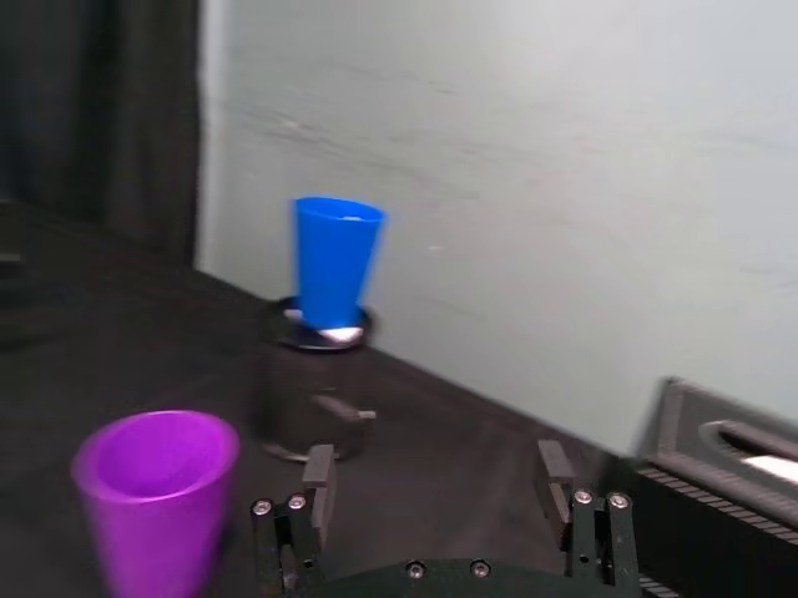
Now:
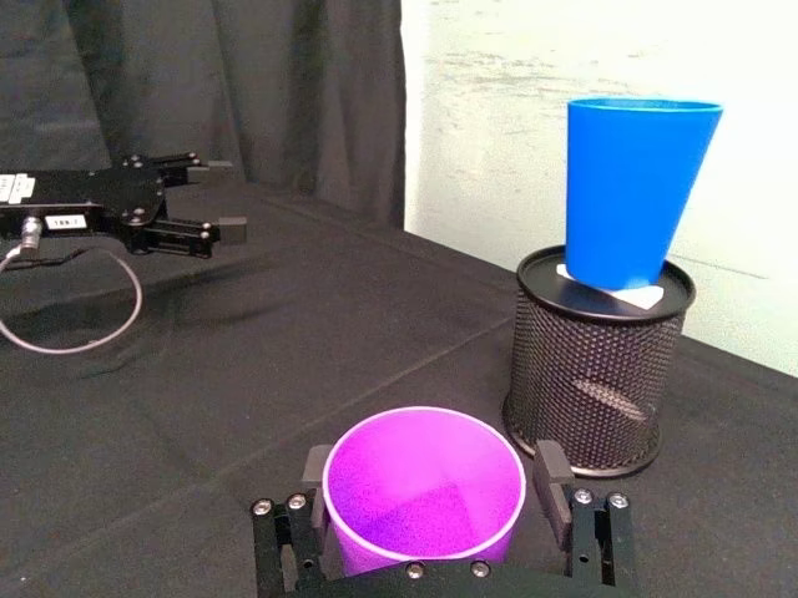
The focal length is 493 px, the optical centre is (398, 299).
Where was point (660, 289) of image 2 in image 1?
[357, 329]
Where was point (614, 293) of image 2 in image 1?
[326, 331]
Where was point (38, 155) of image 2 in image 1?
out of view
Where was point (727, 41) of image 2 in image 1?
[452, 144]
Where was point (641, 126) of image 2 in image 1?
[333, 227]
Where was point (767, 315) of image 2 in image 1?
[481, 346]
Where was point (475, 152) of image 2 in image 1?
[268, 197]
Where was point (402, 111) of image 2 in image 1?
[199, 150]
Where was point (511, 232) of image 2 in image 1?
hidden
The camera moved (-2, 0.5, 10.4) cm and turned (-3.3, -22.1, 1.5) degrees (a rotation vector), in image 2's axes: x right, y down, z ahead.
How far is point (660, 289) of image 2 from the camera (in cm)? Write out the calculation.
Same point in image 1: (357, 329)
Lens distortion: small
Without the rotation = (357, 329) rotated by (3.3, 22.1, -1.5) degrees = (552, 299)
Disparity in x = 552 − 660 = -108 px
Pixels from centre = 552 − 398 = 154 px
Depth = (focal length × move right − pixels from centre × move ahead) ÷ disparity = (493 × (-2) − 154 × 10.4) ÷ (-108) = (-986 − 1601.6) ÷ (-108) = -2587.6 ÷ (-108) = 24.0 cm
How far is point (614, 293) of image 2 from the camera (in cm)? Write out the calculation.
Same point in image 1: (326, 331)
Lens distortion: small
Without the rotation = (326, 331) rotated by (3.3, 22.1, -1.5) degrees = (520, 302)
Disparity in x = 520 − 614 = -94 px
Pixels from centre = 520 − 398 = 122 px
Depth = (focal length × move right − pixels from centre × move ahead) ÷ disparity = (493 × (-2) − 122 × 10.4) ÷ (-94) = (-986 − 1268.8) ÷ (-94) = -2254.8 ÷ (-94) = 24.0 cm
